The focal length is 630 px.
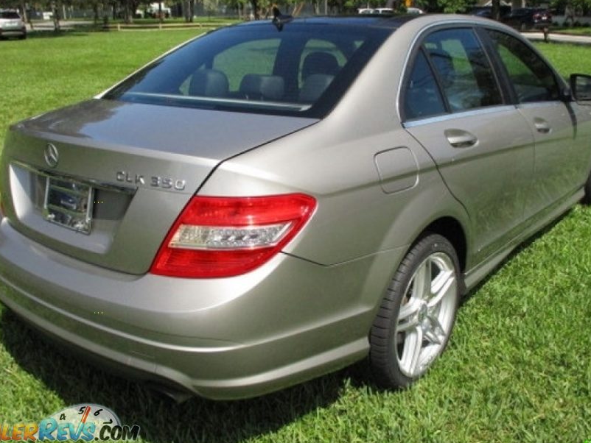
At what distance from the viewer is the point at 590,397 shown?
2.70 meters

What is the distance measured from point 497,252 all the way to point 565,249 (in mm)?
1090

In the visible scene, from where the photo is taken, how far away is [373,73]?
254cm

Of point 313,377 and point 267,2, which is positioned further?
point 267,2

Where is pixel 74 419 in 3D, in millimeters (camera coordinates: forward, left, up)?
(2608, 912, -814)

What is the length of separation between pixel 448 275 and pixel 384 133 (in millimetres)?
814

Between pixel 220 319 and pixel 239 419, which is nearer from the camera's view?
pixel 220 319

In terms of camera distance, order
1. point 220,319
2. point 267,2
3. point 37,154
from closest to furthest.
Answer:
point 220,319, point 37,154, point 267,2

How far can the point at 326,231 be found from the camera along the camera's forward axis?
213cm

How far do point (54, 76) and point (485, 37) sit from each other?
14624 millimetres

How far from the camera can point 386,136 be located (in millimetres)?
2438

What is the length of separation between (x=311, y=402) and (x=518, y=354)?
3.47 ft

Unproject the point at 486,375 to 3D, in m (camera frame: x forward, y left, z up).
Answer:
(2.84, -0.86, -0.70)

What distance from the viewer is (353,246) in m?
2.23

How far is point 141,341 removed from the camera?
2067mm

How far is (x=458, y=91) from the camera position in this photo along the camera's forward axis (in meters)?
3.04

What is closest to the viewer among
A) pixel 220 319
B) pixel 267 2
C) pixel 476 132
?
pixel 220 319

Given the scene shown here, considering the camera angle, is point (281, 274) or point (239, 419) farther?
point (239, 419)

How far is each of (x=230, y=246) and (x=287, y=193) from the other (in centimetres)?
25

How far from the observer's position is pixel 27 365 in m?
2.95

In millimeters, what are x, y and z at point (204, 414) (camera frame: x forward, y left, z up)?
(2623, 377, -802)

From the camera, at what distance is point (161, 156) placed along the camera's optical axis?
6.83 ft

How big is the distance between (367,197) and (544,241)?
2610mm
